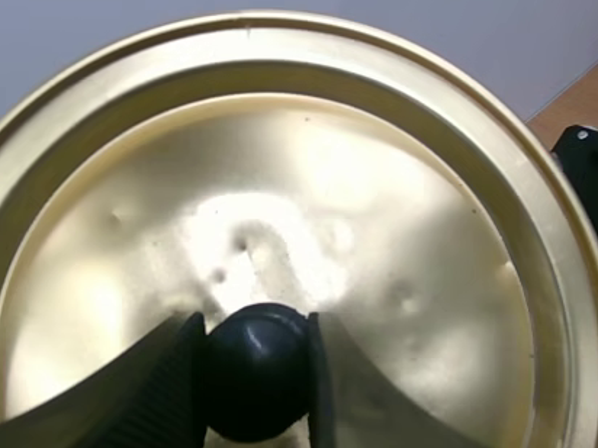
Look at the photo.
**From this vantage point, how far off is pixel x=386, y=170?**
approx. 153 millimeters

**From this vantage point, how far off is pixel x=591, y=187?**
approx. 385 millimeters

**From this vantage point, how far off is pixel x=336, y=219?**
approx. 151 millimeters

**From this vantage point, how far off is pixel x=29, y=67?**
approx. 334 millimeters

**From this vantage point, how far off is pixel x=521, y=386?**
approx. 143 millimeters

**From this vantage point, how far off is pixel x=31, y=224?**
approx. 152 millimeters

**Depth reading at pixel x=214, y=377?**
approx. 118 millimeters

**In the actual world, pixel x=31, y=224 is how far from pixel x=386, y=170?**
approx. 96 millimeters

